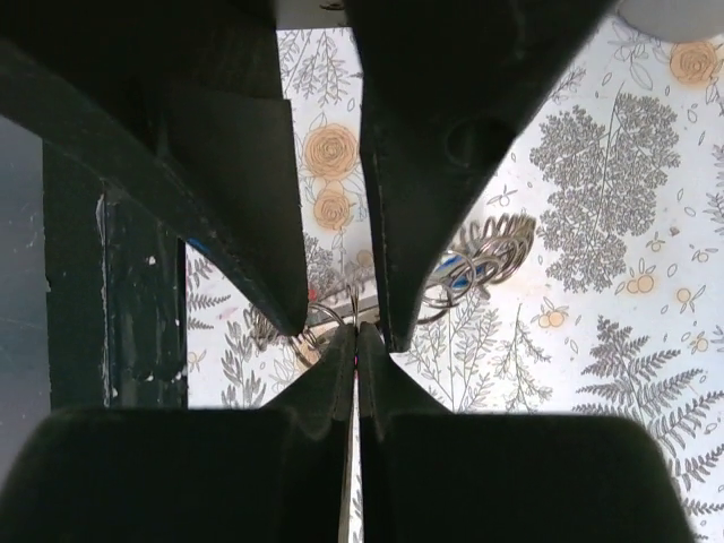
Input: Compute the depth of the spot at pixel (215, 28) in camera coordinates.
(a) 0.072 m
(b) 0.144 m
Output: a
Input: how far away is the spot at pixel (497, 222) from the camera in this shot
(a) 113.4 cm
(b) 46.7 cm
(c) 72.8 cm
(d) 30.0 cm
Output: d
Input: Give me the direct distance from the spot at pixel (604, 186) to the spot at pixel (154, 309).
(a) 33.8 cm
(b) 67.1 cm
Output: a
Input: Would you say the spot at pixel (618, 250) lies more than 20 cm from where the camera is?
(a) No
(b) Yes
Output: b
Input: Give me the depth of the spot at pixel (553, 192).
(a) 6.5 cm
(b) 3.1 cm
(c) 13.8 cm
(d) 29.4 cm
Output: d
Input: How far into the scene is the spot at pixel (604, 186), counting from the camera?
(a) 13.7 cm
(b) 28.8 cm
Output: b
